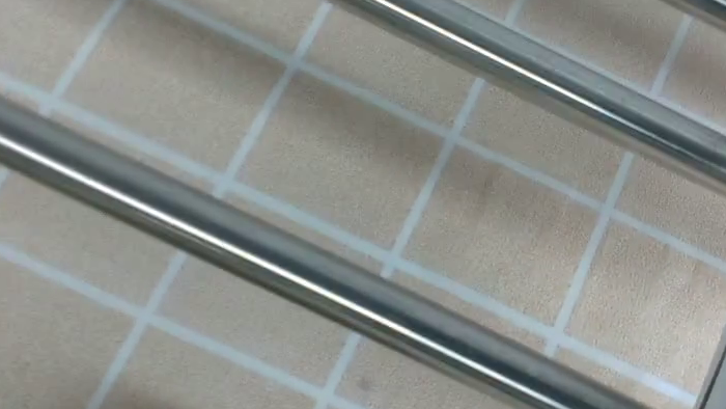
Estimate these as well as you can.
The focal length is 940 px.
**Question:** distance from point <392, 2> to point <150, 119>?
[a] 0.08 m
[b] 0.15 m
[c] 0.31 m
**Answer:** a

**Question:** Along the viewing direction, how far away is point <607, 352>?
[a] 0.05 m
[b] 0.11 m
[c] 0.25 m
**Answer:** c

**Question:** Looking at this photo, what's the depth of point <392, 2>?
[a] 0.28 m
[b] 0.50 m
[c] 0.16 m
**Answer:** a

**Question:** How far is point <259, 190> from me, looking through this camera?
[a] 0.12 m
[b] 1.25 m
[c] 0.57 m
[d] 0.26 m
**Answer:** d

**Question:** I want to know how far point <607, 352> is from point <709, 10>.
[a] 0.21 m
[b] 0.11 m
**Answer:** b

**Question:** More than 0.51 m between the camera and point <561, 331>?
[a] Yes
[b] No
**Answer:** b

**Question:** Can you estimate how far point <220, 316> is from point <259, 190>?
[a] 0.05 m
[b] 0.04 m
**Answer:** b

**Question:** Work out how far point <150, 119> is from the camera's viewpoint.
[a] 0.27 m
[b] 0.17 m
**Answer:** a

